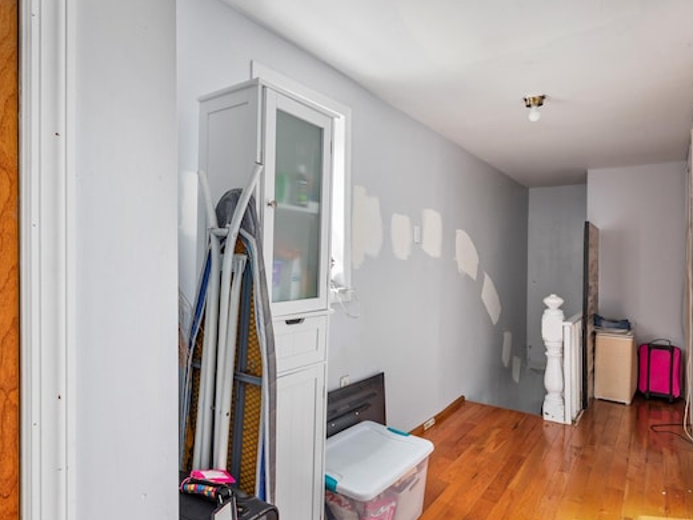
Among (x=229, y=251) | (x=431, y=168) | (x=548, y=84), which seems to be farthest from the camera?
(x=431, y=168)

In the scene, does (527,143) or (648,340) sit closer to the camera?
(527,143)

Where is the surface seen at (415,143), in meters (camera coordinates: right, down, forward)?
(0.49, -0.83, 3.44)

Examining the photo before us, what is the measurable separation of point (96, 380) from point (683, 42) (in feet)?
8.79

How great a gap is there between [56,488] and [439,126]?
11.1 ft

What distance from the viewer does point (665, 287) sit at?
15.6 feet

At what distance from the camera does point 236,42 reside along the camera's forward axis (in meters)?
1.98

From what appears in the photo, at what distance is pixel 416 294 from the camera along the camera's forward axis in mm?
3474

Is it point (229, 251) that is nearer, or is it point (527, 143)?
point (229, 251)

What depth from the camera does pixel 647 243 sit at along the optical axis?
191 inches

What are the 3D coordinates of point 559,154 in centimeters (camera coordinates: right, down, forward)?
(192, -95, 437)

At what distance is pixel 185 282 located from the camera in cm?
175

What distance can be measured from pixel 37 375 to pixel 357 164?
2.36 metres

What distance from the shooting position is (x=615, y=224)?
16.3 feet

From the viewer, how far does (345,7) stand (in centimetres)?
192

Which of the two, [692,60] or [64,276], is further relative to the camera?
[692,60]

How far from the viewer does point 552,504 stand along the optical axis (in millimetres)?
2456

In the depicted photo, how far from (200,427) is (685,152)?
4.68 meters

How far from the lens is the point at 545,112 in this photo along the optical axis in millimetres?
3230

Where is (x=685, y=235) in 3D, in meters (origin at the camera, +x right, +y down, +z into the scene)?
(3.19, -0.23, 4.56)

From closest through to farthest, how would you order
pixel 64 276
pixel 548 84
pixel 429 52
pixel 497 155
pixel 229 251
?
1. pixel 64 276
2. pixel 229 251
3. pixel 429 52
4. pixel 548 84
5. pixel 497 155

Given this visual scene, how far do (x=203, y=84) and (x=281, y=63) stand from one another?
52 centimetres

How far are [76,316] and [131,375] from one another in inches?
5.1
